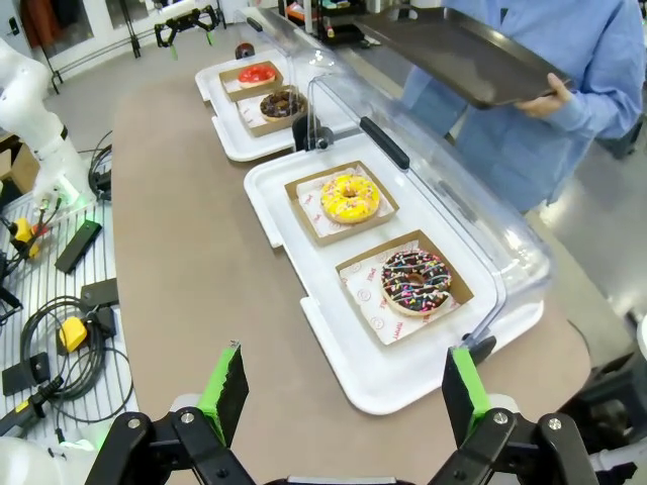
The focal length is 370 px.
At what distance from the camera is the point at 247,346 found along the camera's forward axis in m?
0.459

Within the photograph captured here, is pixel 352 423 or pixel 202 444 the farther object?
pixel 352 423

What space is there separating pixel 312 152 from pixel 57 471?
64.8 centimetres

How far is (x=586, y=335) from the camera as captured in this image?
1.349m

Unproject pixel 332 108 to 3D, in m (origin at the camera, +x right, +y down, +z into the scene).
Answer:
(0.014, -0.244, 0.592)

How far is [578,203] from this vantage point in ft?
5.887

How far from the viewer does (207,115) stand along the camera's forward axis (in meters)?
0.777

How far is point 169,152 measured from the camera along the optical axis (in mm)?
705

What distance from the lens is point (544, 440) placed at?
0.075 m

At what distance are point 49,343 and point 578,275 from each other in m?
2.084

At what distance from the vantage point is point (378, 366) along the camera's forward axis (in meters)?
0.429

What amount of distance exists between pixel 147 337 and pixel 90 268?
391 mm

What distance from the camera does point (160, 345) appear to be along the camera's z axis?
1.516 feet

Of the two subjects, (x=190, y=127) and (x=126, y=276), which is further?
(x=190, y=127)

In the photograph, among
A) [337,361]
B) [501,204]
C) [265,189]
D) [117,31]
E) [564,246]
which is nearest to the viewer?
[501,204]

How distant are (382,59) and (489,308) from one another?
2.852m

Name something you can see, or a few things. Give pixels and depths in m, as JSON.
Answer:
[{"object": "table", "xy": [191, 232], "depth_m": 0.574}]

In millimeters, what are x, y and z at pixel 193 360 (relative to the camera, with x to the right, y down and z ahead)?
(-173, 144, 449)
